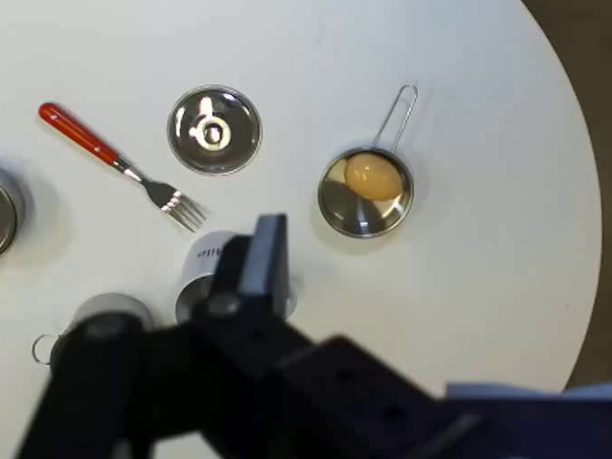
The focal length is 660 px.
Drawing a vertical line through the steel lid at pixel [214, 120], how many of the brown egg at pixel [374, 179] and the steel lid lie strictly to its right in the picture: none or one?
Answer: One.
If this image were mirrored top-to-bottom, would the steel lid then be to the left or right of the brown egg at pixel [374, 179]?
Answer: Left.
